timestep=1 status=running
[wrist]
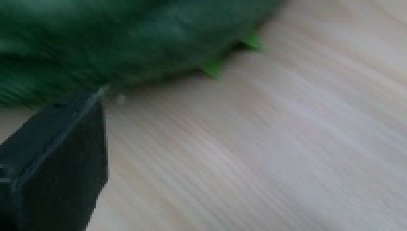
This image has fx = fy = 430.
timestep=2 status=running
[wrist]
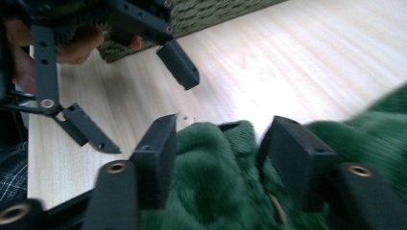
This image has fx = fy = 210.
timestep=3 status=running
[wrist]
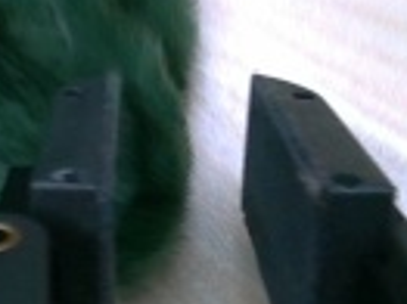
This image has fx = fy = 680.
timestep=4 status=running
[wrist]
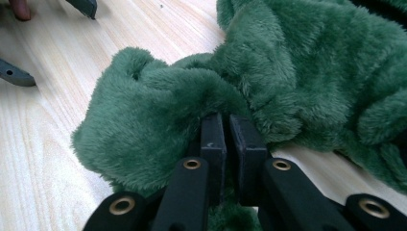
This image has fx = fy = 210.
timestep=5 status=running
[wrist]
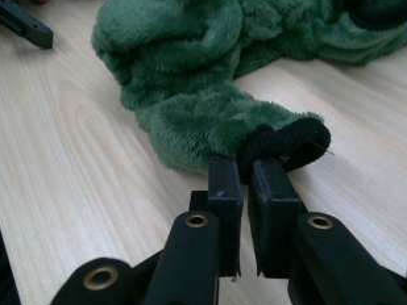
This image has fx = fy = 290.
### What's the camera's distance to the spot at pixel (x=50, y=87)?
about 8.7 in

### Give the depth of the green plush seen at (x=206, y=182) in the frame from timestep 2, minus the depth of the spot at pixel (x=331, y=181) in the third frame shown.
1.8 in

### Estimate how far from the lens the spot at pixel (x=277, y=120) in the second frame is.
about 3.7 in

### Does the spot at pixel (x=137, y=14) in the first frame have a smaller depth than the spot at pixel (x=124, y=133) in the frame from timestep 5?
yep

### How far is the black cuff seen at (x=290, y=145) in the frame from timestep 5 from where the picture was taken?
about 3.9 in

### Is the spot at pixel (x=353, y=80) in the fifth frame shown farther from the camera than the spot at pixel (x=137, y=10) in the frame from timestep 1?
yep

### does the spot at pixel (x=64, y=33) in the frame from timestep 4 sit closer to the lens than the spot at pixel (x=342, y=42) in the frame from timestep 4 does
nope

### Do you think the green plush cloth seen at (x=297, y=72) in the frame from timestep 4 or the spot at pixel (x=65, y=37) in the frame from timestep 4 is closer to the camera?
the green plush cloth seen at (x=297, y=72) in the frame from timestep 4

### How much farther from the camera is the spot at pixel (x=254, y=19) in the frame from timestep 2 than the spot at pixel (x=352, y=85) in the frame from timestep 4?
7.6 in

